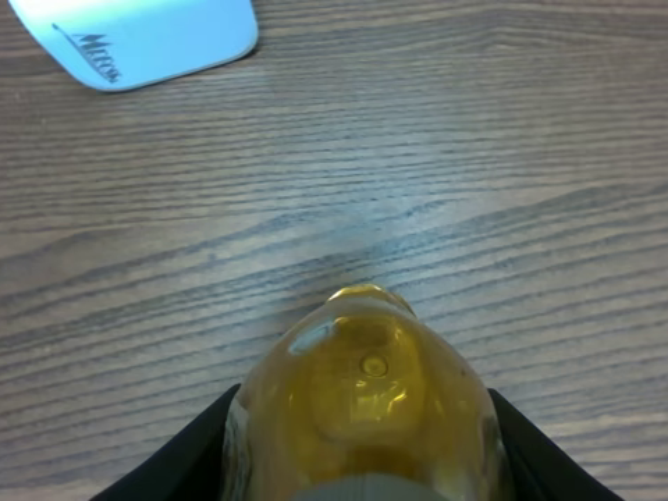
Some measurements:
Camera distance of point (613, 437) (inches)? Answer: Looks like 8.7 in.
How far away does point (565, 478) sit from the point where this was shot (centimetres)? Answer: I'd say 5.7 cm.
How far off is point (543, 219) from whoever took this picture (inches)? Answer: About 9.1 in.
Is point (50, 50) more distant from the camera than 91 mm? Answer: yes
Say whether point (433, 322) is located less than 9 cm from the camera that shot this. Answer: no
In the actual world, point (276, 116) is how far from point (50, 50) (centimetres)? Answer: That's roughly 9.9 cm.
